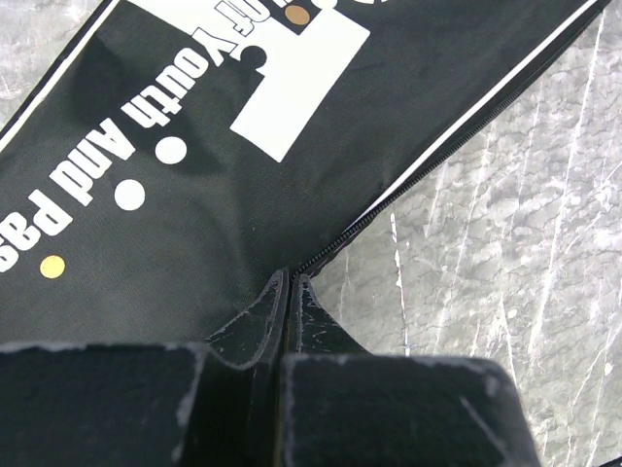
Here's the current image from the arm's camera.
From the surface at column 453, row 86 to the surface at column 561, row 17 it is 8.6 centimeters.
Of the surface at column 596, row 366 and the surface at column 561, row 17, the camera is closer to the surface at column 561, row 17.
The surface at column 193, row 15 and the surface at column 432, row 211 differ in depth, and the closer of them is the surface at column 193, row 15.
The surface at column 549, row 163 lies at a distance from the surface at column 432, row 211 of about 10.4 centimeters.
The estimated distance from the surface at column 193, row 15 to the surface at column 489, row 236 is 21.8 centimeters.
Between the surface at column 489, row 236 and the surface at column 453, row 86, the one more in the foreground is the surface at column 453, row 86.
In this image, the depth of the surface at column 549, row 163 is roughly 26.9 centimeters.
